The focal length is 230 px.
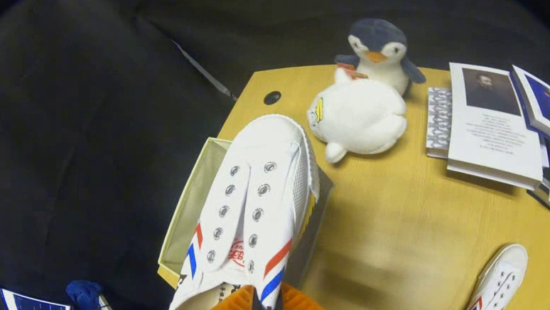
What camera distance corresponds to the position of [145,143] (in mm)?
881

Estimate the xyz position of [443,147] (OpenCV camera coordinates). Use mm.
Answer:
(280, -28, 319)

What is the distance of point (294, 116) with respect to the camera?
1.976 ft

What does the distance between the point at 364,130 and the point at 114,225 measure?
101.5cm

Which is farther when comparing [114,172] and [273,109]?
[114,172]

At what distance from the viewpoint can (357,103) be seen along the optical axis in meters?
0.36

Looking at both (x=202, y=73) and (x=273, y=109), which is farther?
(x=202, y=73)

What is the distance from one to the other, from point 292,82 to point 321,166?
1.168ft

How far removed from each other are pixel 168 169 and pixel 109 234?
17.14 inches

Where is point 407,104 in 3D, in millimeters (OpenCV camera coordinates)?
(286, -137, 443)

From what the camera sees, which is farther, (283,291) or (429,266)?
(429,266)

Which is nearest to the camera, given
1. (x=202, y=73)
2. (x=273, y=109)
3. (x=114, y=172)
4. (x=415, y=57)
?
(x=415, y=57)

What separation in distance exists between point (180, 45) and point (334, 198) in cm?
96.0

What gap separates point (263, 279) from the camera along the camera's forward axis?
109mm

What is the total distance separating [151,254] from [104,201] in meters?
0.39

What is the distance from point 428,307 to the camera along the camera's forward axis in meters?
0.22

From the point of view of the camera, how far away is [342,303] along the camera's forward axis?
0.995ft

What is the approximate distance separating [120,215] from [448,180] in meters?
1.11

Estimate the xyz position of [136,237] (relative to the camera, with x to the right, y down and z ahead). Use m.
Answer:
(-0.636, 0.405, 0.868)

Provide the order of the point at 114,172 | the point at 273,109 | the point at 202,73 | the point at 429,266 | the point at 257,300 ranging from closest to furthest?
the point at 257,300 < the point at 429,266 < the point at 273,109 < the point at 114,172 < the point at 202,73

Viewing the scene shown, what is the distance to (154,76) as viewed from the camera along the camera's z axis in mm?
855

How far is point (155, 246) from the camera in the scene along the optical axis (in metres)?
0.94

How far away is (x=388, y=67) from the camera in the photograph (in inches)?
14.13
